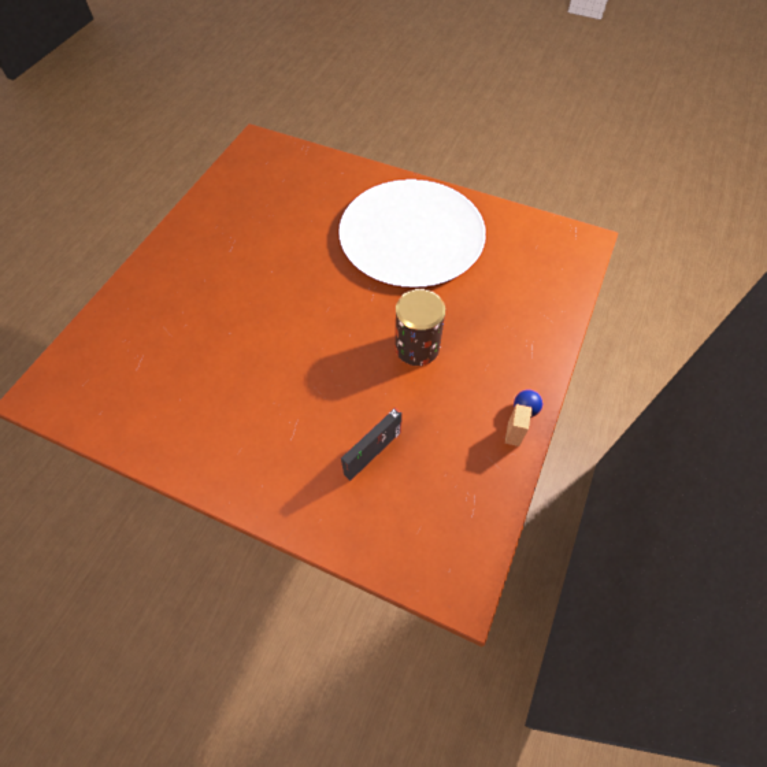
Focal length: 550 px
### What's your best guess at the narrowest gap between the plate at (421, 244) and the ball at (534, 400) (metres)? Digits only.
0.246

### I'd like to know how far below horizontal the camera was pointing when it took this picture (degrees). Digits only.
60

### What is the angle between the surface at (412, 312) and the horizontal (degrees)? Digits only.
0

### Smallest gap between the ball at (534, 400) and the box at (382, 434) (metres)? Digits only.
0.175

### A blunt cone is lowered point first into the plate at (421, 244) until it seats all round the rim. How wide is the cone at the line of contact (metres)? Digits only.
0.264

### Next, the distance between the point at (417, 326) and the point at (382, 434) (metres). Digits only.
0.165

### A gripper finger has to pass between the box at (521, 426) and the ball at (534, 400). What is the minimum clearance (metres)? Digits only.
0.007

